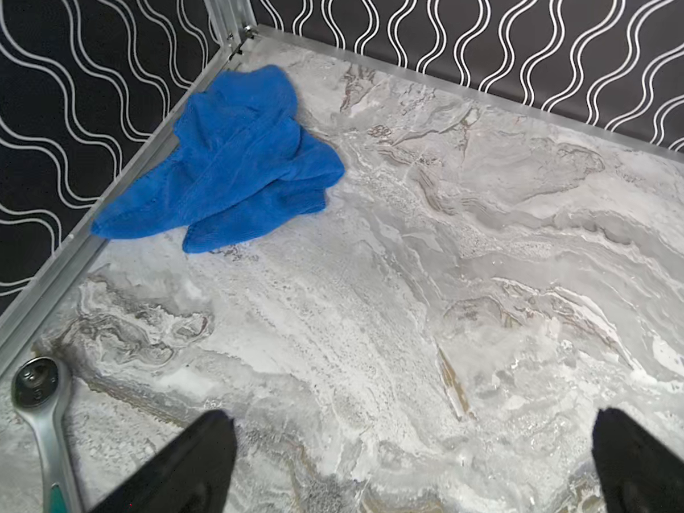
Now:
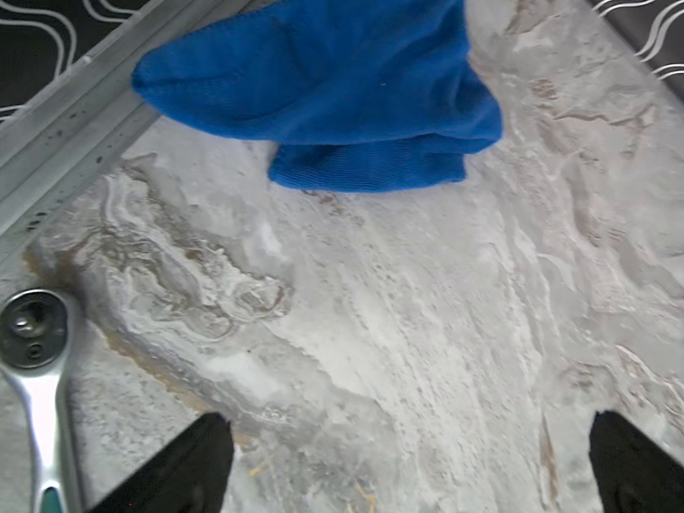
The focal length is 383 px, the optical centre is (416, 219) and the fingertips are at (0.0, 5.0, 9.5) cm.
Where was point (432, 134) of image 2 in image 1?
[275, 180]
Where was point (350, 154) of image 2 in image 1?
[233, 216]
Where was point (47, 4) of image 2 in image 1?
[37, 206]
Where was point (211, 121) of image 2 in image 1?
[140, 229]
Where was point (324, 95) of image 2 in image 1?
[198, 185]
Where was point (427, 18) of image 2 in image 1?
[262, 119]
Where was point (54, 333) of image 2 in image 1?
[50, 381]
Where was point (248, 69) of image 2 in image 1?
[160, 193]
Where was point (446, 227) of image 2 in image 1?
[323, 241]
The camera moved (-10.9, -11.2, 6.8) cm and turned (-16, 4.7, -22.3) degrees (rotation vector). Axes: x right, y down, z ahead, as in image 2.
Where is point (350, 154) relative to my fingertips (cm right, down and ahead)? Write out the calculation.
Same point in image 1: (233, 216)
Lens distortion: small
Without the rotation = (233, 216) rotated by (16, -4.7, 22.3) degrees = (217, 20)
Shift in y = 20 - 154 = -134 px
Pixels from centre = 20 - 219 = -199 px
Depth = (focal length * move down - pixels from centre * move ahead) / shift = (383 * (-11.2) - (-199) * 6.8) / (-134) = (-4289.6 - (-1353.2)) / (-134) = -2936.4 / (-134) = 21.9 cm
Right of the camera: about -3.7 cm
Down from the camera: about -3.5 cm
Offset = (right, down, depth) - fingertips = (-3.7, -3.5, 21.9) - (0.0, 5.0, 9.5) = (-3.7, -8.5, 12.4) cm
Between the fingers? no
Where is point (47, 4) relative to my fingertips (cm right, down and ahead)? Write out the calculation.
Same point in image 1: (37, 206)
Lens distortion: small, but non-square pixels can throw off triangulation
Estimated depth: about 17.2 cm
Right of the camera: about -16.6 cm
Down from the camera: about -9.1 cm
Offset = (right, down, depth) - fingertips = (-16.6, -9.1, 17.2) - (0.0, 5.0, 9.5) = (-16.6, -14.1, 7.7) cm
Between the fingers? no
